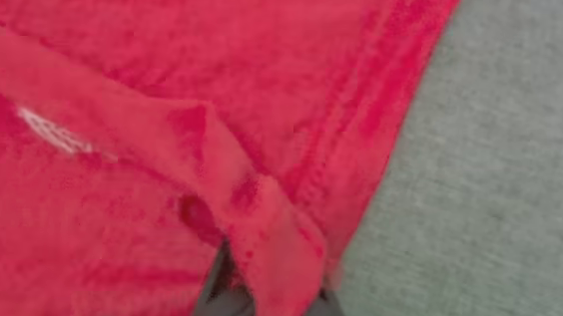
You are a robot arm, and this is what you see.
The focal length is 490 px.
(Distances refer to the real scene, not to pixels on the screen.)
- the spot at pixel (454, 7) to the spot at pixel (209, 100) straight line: 6.8 cm
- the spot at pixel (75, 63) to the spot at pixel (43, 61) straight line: 0.7 cm
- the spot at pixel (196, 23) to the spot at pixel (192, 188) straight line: 4.6 cm
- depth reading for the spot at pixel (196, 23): 12.7 cm
